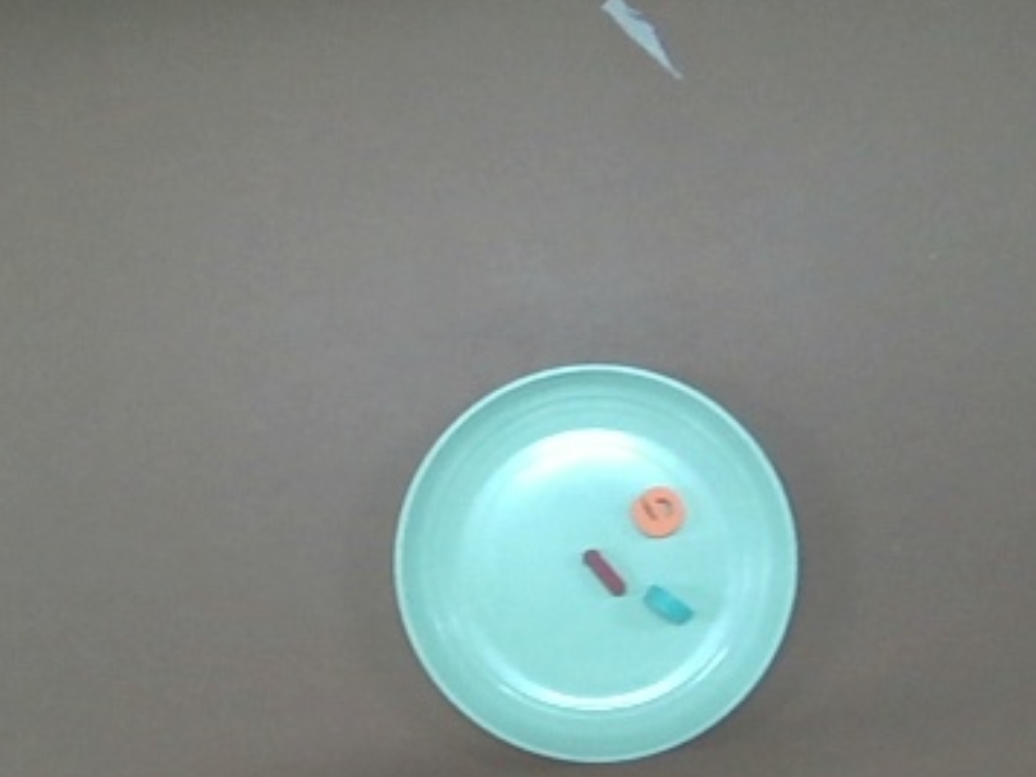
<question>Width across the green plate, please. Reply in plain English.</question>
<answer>The estimated width of the green plate is 19.6 centimeters.</answer>
